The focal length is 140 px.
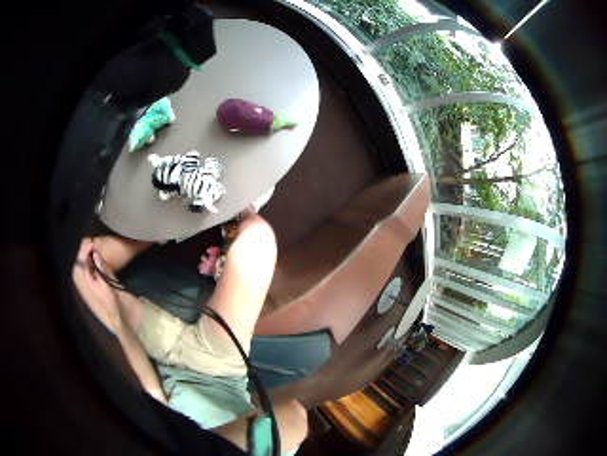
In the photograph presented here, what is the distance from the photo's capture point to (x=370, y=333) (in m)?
2.050

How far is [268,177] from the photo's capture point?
37.1 cm

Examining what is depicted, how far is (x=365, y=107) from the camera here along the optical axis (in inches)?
40.33

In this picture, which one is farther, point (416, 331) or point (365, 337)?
point (416, 331)

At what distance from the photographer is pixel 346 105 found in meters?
1.030

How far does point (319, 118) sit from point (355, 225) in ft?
2.694

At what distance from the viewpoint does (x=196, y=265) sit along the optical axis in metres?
0.697

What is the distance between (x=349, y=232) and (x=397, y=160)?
37.33 inches

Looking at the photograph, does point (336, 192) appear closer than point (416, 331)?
Yes

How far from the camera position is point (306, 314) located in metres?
0.559

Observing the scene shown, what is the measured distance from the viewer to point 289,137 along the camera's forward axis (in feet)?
1.243

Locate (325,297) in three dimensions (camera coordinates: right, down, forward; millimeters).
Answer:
(77, 350, 594)

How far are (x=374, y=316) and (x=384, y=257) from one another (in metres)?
1.997

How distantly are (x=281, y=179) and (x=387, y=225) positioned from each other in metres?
0.676

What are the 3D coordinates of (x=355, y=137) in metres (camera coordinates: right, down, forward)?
(0.410, -0.708, 1.096)

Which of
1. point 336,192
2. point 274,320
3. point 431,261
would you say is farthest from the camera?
point 431,261

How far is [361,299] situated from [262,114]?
94.6 centimetres

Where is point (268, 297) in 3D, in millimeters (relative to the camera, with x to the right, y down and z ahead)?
(-181, 354, 590)

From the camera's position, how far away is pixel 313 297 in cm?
56.2

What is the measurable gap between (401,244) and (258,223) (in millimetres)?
920

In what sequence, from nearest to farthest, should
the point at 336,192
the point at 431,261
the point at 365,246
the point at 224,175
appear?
the point at 224,175, the point at 365,246, the point at 336,192, the point at 431,261

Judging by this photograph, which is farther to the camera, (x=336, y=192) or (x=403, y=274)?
(x=403, y=274)

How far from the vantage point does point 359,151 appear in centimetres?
112.6
